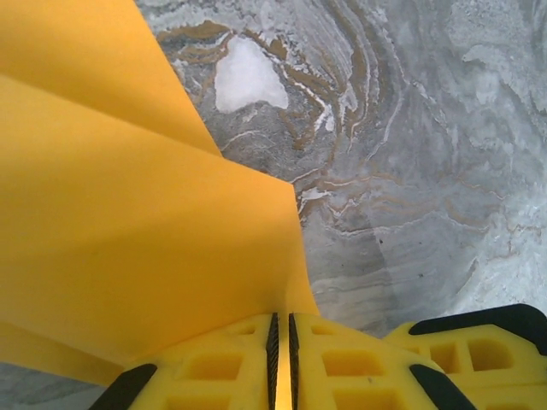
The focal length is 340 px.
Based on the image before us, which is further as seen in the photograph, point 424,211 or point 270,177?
point 424,211

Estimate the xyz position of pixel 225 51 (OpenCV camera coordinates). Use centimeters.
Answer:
(-1.2, -3.6, 7.9)

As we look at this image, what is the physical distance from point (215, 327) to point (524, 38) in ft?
0.694

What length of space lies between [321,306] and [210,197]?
2.22 inches

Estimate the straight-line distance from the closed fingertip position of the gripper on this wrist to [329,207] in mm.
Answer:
39

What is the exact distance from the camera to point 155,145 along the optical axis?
65mm

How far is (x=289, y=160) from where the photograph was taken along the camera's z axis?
3.67 inches

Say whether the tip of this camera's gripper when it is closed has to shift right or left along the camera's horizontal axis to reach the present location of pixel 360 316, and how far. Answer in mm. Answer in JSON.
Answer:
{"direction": "right", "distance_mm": 28}

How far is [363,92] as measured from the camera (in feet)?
0.355

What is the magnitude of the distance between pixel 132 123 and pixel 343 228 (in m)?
0.070

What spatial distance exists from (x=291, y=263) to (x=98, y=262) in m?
0.049

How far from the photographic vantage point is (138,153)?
6.3cm

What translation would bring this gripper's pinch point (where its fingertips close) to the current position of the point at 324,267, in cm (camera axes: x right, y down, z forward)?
(1.3, -1.5, 1.3)

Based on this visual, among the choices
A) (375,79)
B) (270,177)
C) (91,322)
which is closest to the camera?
(91,322)

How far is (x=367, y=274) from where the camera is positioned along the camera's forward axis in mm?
120

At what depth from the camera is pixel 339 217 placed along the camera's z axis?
10.8 cm

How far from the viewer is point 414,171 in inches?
5.11

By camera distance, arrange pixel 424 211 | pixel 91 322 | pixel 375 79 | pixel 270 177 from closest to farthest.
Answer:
1. pixel 91 322
2. pixel 270 177
3. pixel 375 79
4. pixel 424 211

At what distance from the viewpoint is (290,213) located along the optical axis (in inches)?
3.61

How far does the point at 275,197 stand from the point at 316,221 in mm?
21

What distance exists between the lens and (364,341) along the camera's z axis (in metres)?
0.072

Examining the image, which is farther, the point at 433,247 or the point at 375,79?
the point at 433,247

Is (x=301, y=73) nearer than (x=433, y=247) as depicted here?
Yes

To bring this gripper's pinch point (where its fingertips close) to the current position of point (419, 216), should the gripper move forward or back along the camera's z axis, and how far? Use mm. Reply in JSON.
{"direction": "forward", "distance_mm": 42}

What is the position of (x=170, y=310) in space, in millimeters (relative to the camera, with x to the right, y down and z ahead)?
(-23, 22, 72)

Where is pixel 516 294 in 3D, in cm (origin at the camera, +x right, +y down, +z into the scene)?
(15.4, 5.7, 21.4)
